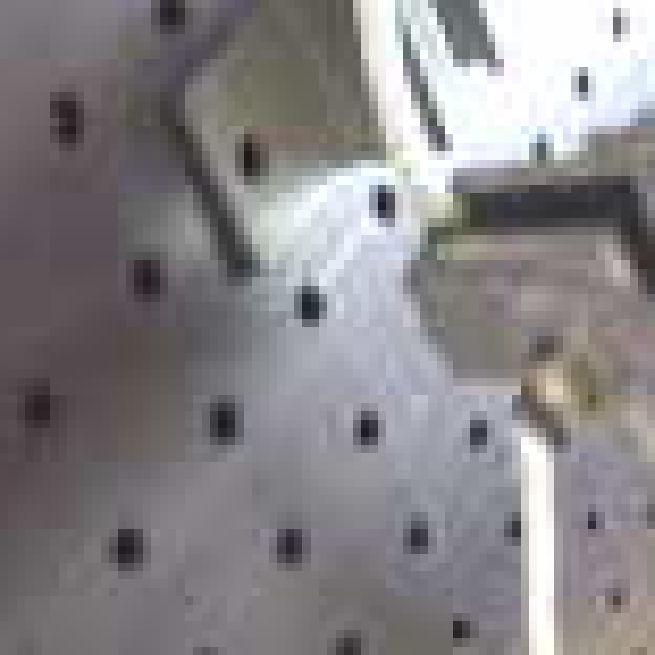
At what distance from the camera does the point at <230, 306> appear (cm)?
16 cm
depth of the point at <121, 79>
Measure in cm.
14 cm
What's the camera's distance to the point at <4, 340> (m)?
0.13 m
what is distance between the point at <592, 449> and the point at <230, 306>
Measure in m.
0.12 m
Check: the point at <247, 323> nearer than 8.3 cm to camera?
no
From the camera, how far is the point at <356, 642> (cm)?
18 cm
